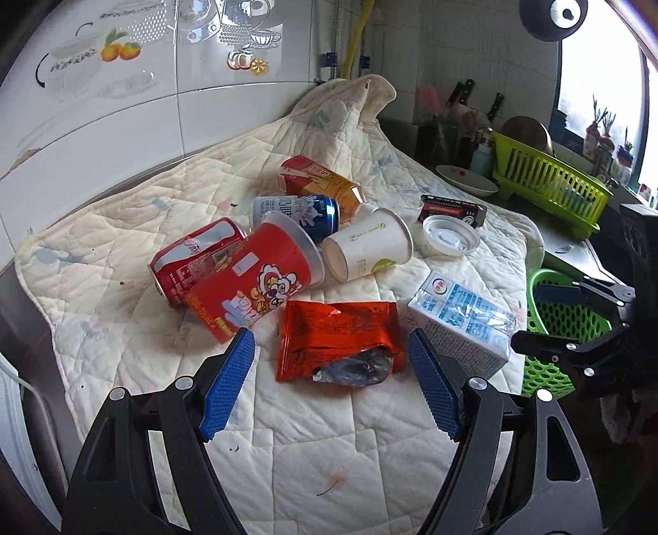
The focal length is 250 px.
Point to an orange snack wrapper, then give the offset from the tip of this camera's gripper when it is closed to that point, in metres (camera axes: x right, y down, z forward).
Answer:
(337, 339), offset (0.005, 0.026, 0.076)

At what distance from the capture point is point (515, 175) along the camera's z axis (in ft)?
1.713

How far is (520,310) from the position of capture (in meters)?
0.261

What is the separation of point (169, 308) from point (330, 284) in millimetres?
188

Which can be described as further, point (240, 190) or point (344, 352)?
point (240, 190)

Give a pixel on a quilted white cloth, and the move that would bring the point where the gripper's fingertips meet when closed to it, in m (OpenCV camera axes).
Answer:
(135, 320), offset (-0.220, 0.027, 0.088)

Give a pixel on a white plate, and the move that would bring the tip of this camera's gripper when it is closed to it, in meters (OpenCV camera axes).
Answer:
(466,179), offset (0.393, -0.287, 0.501)

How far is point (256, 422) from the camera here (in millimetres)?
162

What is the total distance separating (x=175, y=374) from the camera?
7.12 inches

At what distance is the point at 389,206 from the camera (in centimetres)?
44.2

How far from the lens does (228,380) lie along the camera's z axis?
8.5 cm

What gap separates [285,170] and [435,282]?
0.297 meters

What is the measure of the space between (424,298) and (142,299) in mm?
315

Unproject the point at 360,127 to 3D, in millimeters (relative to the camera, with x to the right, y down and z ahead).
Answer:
(69, -329, 538)

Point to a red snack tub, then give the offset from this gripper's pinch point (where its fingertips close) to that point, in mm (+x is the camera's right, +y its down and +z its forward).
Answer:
(253, 279), offset (-64, -24, 70)

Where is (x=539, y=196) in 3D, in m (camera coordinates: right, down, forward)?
(0.566, -0.191, 0.497)

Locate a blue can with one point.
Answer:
(297,214)

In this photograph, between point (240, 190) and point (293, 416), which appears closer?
point (293, 416)

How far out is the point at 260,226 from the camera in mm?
230

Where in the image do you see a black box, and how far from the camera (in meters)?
(452, 210), 0.385 meters

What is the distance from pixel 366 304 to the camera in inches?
9.49

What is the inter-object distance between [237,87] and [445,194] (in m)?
0.483

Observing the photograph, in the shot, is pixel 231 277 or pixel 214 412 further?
pixel 231 277
